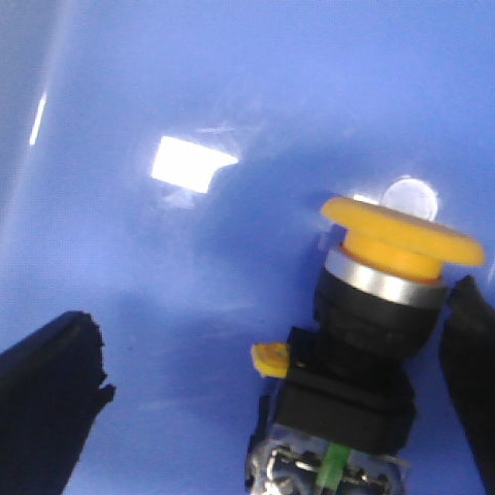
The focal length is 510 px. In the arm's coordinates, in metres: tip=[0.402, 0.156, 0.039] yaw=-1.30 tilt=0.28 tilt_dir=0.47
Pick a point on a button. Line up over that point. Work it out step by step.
Button: at (373, 310)
Where the gripper would land: (270, 360)
Gap right in the picture ≈ 0.024 m
Gap up in the picture ≈ 0.014 m
Picture right, in the arm's axes = (cos(yaw), sin(yaw)) = (cos(-1.30), sin(-1.30)) = (0.267, -0.964)
Picture up, in the arm's axes = (-sin(yaw), cos(yaw)) = (0.964, 0.267)
Move = gap right * picture right + gap up * picture up = 0.024 * (0.267, -0.964) + 0.014 * (0.964, 0.267) = (0.020, -0.019) m
Target = tip + move = (0.402, 0.156) + (0.020, -0.019) = (0.422, 0.137) m
Distance to move = sqrt(0.020^2 + (-0.019)^2) = 0.028 m
Lined up before moving (within 0.02 m)? 0.028 >= 0.02, so no
